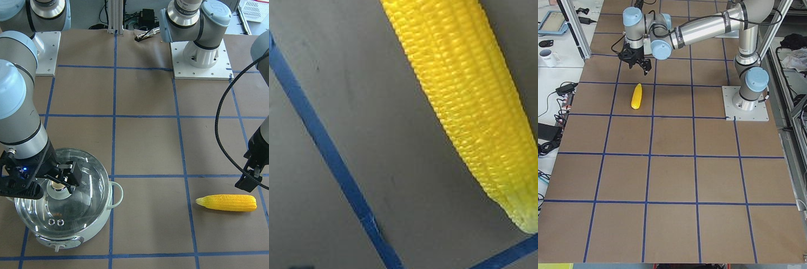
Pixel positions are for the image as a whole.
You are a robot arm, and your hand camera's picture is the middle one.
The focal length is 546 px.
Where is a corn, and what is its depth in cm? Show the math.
Pixel: (462, 85)
Edges: (432, 105), (509, 70)
Apparent span = √((509 - 432)² + (105 - 70)²) = 85 px
Real span ≈ 4.8 cm
Depth = focal length · real span / apparent span = 546 · 4.8 / 85 = 30.8 cm
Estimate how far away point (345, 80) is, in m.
0.338
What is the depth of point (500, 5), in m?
0.336
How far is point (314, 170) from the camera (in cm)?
34.4
